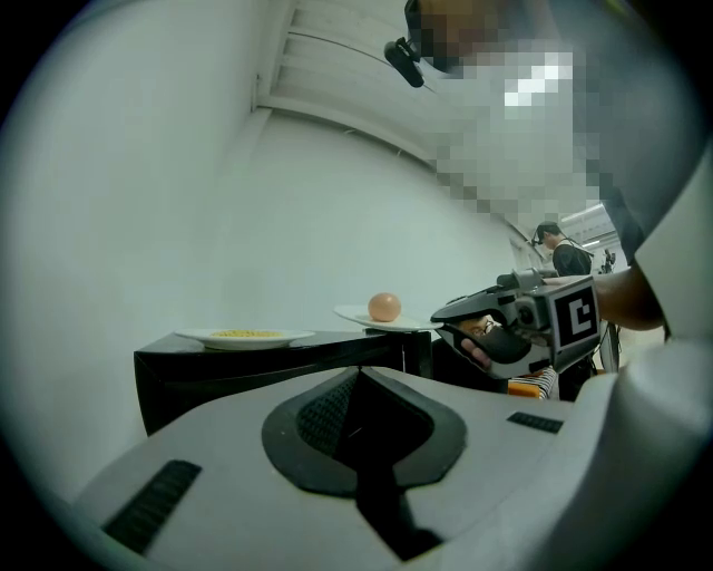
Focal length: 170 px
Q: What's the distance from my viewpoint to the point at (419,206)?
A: about 1424 millimetres
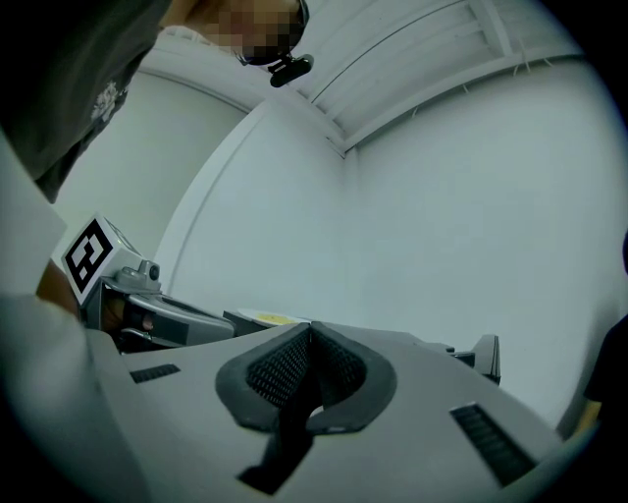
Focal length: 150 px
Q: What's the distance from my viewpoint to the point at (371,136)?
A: about 1309 millimetres
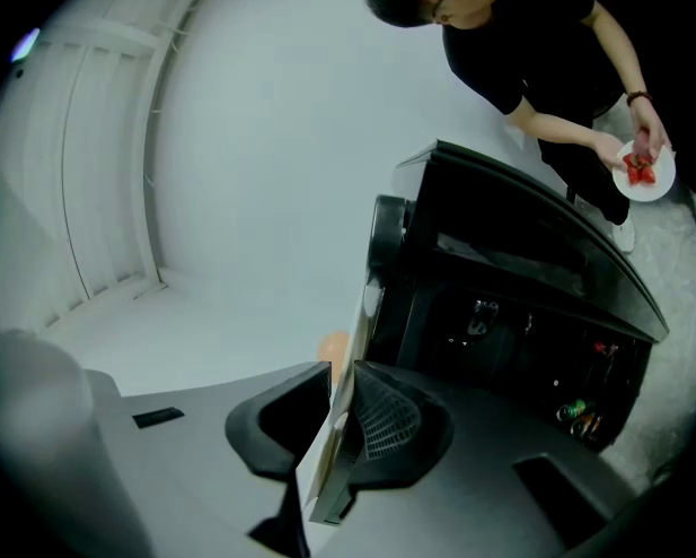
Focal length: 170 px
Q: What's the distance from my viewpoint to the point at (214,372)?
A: about 621 millimetres
